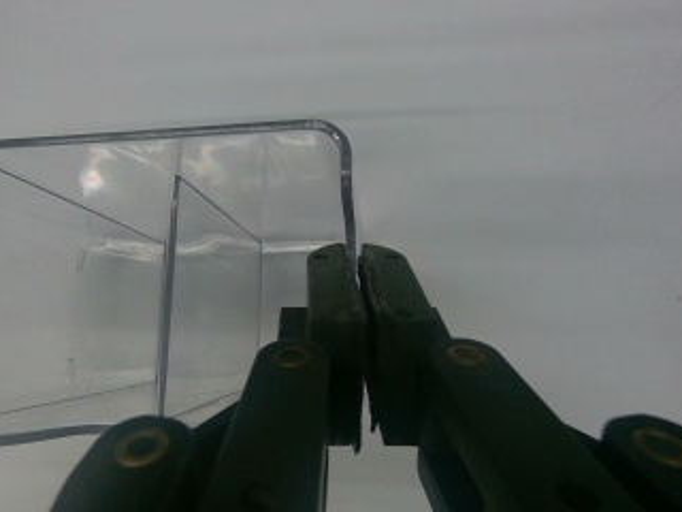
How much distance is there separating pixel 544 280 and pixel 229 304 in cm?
12.5

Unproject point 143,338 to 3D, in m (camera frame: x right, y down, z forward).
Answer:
(-0.086, 0.036, 0.198)

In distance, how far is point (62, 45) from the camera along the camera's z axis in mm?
224

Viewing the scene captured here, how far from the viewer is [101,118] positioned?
0.21 m

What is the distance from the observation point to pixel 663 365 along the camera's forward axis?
0.17 m

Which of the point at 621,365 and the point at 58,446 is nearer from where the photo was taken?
the point at 621,365

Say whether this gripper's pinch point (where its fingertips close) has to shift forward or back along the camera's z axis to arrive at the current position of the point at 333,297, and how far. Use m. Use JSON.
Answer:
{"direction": "back", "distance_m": 0.028}

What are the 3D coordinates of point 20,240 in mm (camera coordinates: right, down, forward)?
(-153, -8, 210)

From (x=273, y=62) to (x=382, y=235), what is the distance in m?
0.09

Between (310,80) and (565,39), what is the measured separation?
10.5cm

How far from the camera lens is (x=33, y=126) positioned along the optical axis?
0.22m

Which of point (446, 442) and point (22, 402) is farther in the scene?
point (22, 402)

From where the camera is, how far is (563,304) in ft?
0.59

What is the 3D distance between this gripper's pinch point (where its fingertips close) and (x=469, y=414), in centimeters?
5.6

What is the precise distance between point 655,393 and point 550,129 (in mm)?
105

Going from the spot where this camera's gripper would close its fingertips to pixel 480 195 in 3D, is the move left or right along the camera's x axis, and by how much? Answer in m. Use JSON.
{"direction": "right", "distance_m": 0.053}

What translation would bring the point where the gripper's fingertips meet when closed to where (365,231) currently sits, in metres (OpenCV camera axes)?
(0.008, -0.016, 0.079)

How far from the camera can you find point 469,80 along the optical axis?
193 mm

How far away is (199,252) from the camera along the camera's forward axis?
19.2 centimetres

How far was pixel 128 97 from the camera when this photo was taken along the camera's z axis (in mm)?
214

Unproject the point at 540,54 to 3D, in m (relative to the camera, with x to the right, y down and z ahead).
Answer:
(0.080, -0.081, 0.191)

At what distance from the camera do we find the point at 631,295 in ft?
0.58

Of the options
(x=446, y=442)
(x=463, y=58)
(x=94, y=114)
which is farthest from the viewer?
(x=94, y=114)

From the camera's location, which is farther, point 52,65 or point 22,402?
point 52,65

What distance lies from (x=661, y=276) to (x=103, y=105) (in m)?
0.25

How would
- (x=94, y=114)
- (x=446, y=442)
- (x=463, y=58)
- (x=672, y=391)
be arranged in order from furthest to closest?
(x=94, y=114)
(x=463, y=58)
(x=672, y=391)
(x=446, y=442)

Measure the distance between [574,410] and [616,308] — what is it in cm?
4.1
